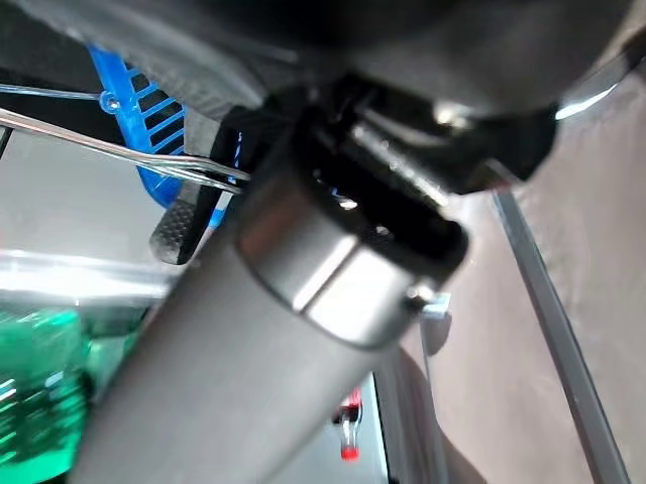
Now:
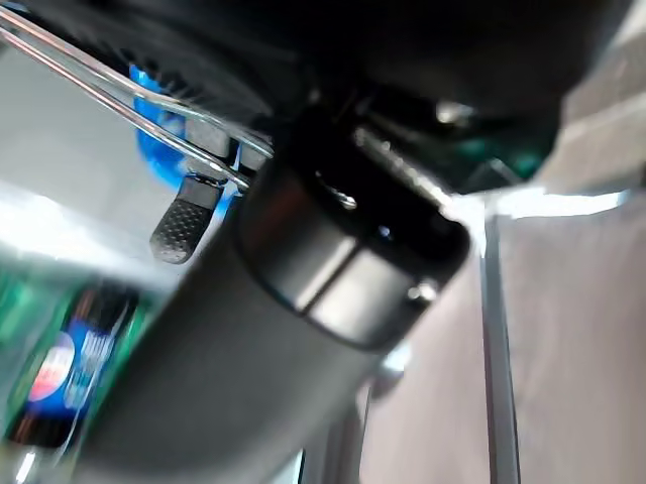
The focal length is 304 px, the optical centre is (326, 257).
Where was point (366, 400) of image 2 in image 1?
[424, 358]
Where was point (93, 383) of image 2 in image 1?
hidden
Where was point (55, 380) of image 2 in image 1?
hidden
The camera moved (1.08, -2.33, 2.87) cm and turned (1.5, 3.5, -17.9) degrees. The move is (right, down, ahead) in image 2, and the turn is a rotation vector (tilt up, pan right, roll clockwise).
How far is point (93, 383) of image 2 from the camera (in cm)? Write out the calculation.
Match in image 1: hidden, so can't triangulate
Depth ≈ 32.6 cm
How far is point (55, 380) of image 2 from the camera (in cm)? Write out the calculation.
Match in image 1: hidden, so can't triangulate
Depth ≈ 30.0 cm
